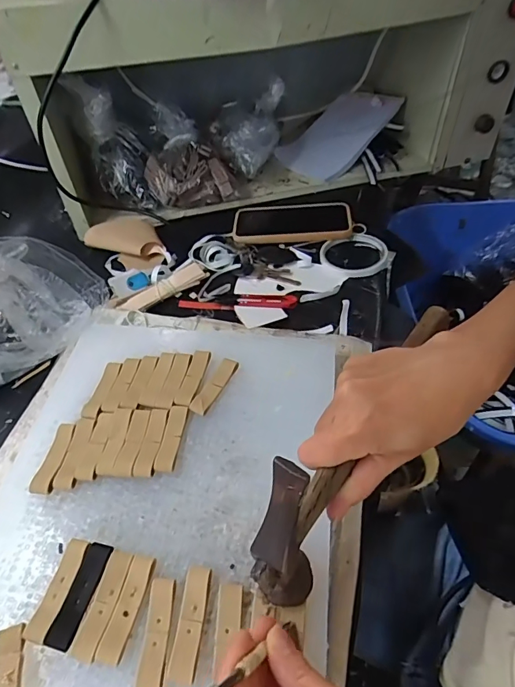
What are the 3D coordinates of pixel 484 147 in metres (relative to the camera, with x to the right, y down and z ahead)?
(0.363, -0.313, 0.707)

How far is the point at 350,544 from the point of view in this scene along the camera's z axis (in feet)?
1.099

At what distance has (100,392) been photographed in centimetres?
39.9

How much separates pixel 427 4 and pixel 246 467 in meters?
0.545

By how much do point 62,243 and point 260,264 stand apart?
1.024ft

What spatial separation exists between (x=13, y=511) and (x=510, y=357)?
369 millimetres

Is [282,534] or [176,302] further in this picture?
[176,302]

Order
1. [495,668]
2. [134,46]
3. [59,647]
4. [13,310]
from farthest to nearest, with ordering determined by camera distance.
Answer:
[134,46], [13,310], [495,668], [59,647]

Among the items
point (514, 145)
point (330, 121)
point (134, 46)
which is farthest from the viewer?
point (514, 145)

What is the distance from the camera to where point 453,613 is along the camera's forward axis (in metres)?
0.392

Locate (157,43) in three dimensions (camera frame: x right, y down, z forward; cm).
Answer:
(-11.5, -34.6, 51.1)

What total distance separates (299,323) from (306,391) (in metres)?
0.135

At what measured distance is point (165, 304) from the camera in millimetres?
545

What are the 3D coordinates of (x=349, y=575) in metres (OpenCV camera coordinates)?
(0.067, 0.169, 0.324)

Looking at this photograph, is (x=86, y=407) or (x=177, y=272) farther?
(x=177, y=272)

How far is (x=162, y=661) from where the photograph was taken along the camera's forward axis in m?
0.265

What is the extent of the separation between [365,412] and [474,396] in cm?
6.9

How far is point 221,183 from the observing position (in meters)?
0.631

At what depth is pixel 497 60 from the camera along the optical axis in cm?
58.7

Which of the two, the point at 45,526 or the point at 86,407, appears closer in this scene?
the point at 45,526

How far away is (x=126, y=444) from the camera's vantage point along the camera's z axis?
364 millimetres

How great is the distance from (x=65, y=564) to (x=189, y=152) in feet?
1.797

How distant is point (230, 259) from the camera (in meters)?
0.579
